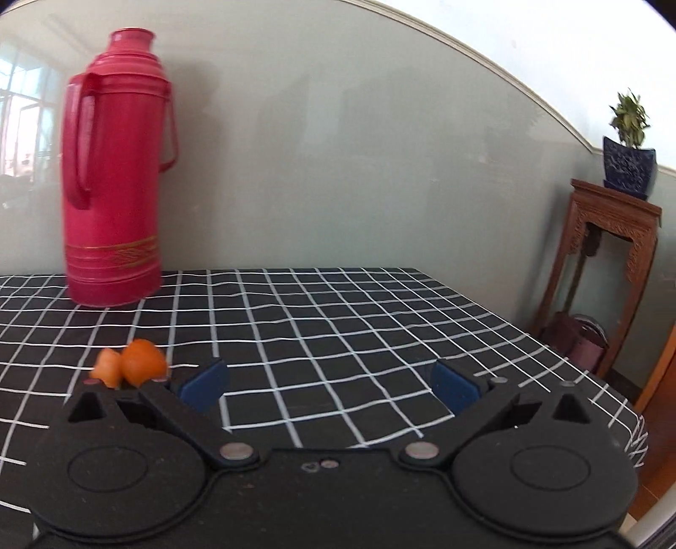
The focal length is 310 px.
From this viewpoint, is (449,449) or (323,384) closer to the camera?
(449,449)

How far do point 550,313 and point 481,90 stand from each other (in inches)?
30.06

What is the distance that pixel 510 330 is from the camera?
405 mm

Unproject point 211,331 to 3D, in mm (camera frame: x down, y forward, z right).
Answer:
(47, 314, -125)

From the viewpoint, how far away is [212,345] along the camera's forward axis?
29.1cm

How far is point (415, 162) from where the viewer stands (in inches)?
22.61

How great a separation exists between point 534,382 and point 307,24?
0.626 metres

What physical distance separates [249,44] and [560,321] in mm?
1023

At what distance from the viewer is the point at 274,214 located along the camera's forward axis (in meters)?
0.508

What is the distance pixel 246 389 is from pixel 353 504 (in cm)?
21.7

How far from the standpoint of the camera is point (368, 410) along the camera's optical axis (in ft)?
0.781

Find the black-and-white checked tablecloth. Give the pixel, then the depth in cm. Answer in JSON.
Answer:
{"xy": [338, 321], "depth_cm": 38.1}

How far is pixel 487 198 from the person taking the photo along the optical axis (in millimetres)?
684

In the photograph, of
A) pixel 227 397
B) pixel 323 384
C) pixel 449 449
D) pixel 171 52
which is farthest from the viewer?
pixel 171 52

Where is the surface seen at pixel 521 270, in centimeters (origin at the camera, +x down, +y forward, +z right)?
(-5.3, 84.7, 59.7)

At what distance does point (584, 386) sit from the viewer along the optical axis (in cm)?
27.5

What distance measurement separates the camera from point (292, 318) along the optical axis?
1.216 ft

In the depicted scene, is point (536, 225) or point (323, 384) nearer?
point (323, 384)
